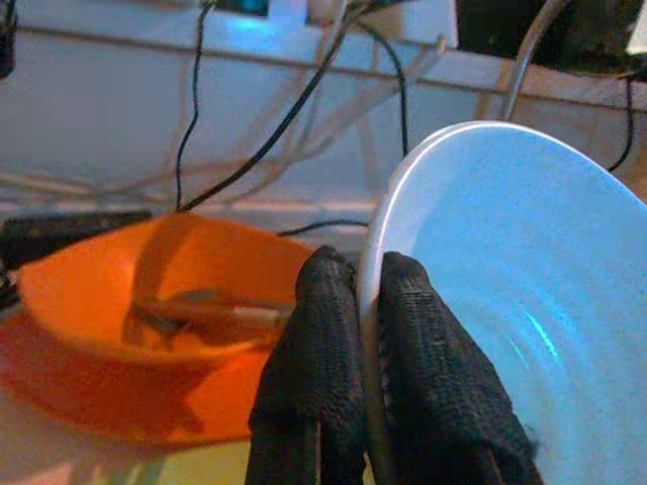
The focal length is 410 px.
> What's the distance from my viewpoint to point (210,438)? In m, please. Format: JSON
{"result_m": 0.235}
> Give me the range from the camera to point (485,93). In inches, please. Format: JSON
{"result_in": 19.6}
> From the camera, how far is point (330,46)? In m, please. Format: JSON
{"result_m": 0.405}
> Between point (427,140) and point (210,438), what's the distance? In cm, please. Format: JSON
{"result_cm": 20.8}
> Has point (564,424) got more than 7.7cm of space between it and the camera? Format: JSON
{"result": true}
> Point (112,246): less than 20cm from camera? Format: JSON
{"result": false}
